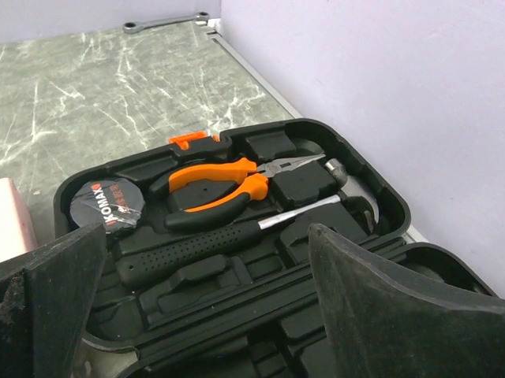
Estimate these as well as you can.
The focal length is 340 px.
How far is the black tool case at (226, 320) from my fingertips?
Answer:
Estimated at 8.1 cm.
